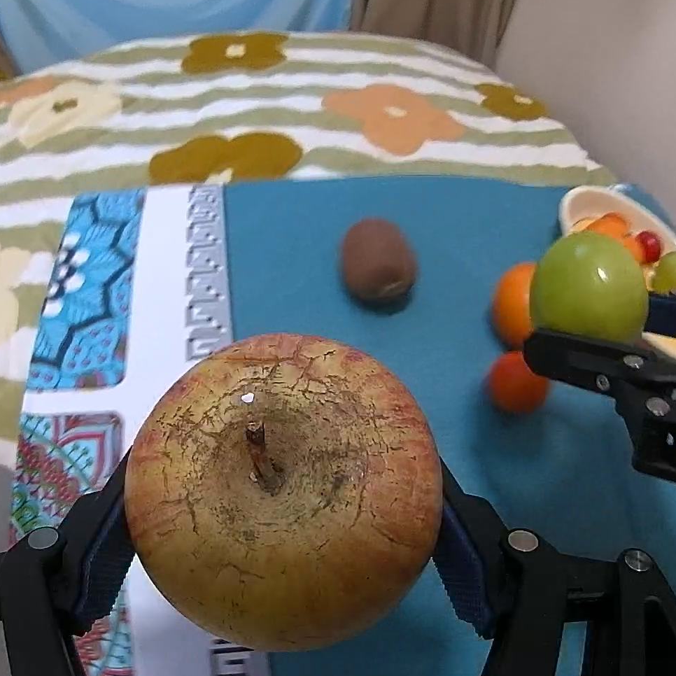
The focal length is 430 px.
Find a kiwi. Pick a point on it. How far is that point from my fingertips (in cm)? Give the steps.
Where the fingertips would meet: at (284, 454), depth: about 13.1 cm
Kiwi: at (378, 259), depth: about 25.1 cm
Ahead = object depth - fingertip depth = 25.1 - 13.1 = 12.0 cm
Right of the fingertips: about 5.6 cm
Down from the fingertips: about -8.4 cm
Distance = sqrt(ahead^2 + right^2 + down^2) = sqrt(12.0^2 + 5.6^2 + (-8.4)^2) = 15.7 cm
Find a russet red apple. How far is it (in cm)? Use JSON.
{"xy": [285, 483], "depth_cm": 7.2}
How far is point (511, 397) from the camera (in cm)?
21.5
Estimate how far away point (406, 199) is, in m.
0.335
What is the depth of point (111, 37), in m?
1.094
